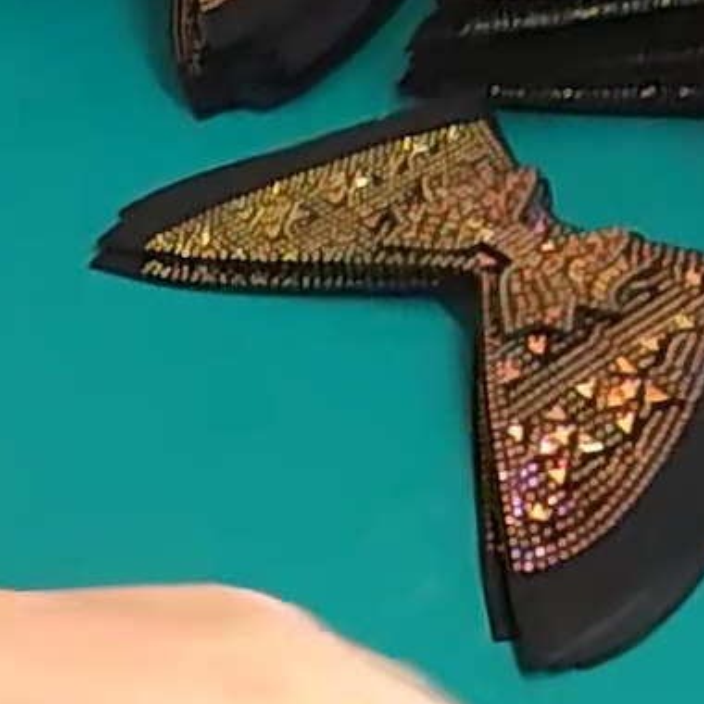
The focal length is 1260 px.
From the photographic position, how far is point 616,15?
18.40 inches

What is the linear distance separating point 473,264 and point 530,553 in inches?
4.22

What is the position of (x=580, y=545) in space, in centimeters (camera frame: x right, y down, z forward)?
(6.0, 5.1, 34.6)

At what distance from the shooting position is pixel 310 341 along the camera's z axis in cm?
68.4

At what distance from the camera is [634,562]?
343 millimetres

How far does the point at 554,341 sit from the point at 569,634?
0.096 metres

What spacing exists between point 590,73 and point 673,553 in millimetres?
214

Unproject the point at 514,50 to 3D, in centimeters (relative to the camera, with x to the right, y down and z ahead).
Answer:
(6.0, -11.3, 47.9)

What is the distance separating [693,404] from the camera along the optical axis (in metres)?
0.379

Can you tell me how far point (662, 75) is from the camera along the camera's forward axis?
0.488m

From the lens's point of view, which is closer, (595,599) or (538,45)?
(595,599)

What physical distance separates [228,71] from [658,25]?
0.161 meters

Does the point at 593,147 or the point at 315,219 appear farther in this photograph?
the point at 593,147

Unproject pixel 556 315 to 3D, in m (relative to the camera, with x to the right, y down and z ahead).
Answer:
(0.061, -0.011, 0.393)

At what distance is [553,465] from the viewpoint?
0.360 metres

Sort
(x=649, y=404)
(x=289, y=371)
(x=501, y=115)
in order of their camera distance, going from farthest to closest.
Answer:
(x=289, y=371) > (x=501, y=115) > (x=649, y=404)

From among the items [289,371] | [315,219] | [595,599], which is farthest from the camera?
[289,371]

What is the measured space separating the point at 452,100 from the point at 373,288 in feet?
0.378

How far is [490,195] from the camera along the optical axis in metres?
0.431

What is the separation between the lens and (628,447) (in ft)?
1.201

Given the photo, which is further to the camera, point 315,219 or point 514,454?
point 315,219

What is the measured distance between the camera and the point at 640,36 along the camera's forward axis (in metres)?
0.476

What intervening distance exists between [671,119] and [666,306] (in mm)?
125
